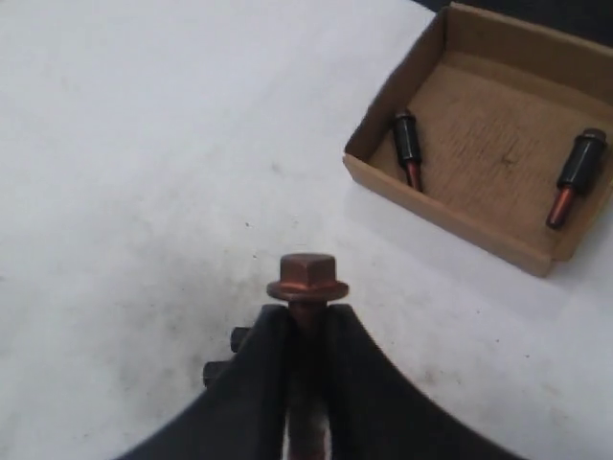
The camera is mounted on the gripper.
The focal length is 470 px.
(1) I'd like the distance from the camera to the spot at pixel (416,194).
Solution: 315 millimetres or so.
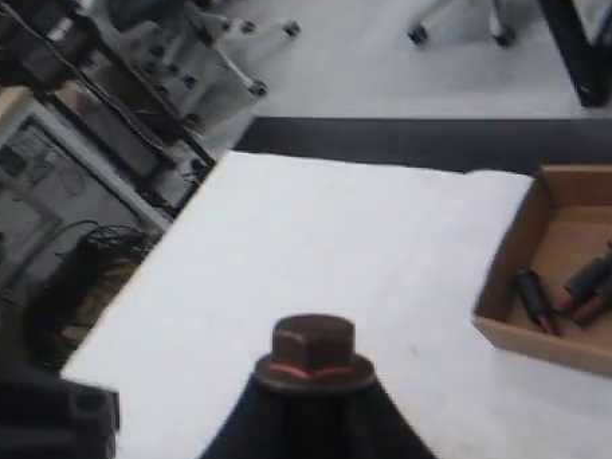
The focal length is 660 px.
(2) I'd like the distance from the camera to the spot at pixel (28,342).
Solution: 2120 millimetres or so.
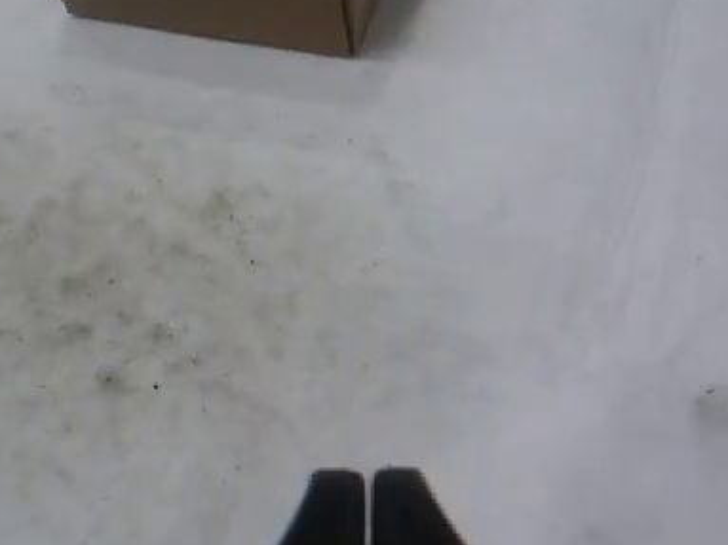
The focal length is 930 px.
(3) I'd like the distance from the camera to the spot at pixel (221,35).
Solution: 440 millimetres or so.
